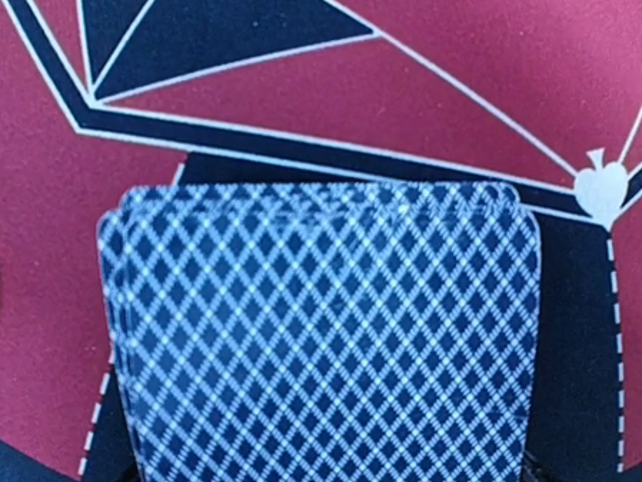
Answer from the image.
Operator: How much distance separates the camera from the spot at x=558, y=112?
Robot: Approximately 9.2 centimeters.
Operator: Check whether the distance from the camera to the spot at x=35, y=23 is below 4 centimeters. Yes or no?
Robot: No
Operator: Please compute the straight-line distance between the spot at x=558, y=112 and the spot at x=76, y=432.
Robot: It comes to 12.5 centimeters.
